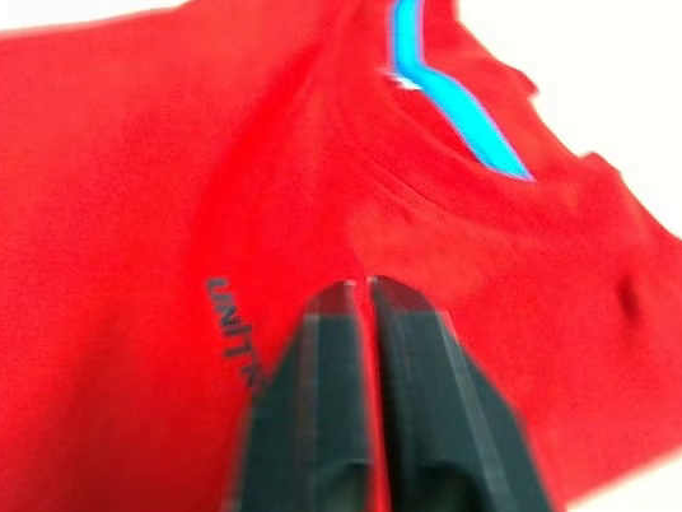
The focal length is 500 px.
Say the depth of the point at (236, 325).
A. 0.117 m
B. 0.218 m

A

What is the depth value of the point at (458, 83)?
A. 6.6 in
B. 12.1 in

A

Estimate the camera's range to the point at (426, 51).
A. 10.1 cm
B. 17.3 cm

B

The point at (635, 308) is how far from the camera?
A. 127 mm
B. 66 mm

A

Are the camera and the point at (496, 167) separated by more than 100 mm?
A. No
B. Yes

B

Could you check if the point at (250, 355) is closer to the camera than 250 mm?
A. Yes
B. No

A

